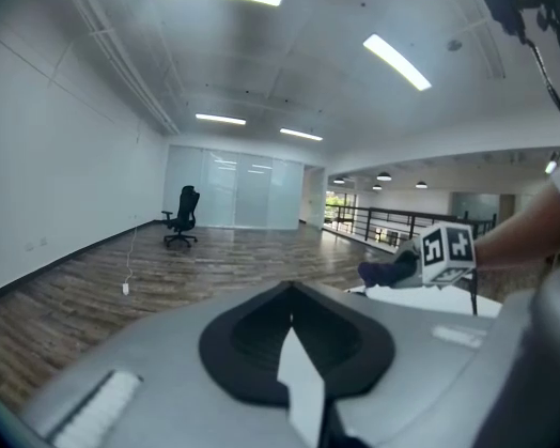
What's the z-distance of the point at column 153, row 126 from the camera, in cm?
280
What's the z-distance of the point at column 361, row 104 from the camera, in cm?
299
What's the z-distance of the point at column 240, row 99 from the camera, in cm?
313
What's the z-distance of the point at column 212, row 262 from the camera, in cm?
227
